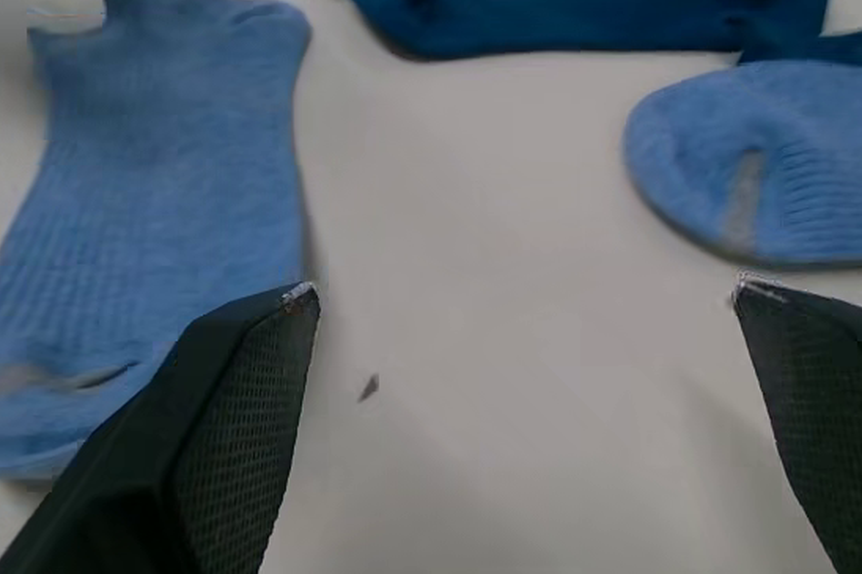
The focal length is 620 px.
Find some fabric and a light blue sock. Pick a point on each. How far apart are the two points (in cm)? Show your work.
Fabric: at (159, 216), depth ≈ 16.6 cm
Light blue sock: at (792, 162), depth ≈ 18.0 cm
Difference in the image plane ≈ 17.9 cm
Depth difference = 18.0 − 16.6 = 1.4 cm
Total distance = √(difference in the image plane² + depth difference²) = √(17.9² + 1.4²) = 18.0 cm
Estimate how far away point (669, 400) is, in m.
0.136
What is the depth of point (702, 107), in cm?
20.1
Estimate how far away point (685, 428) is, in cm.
12.7
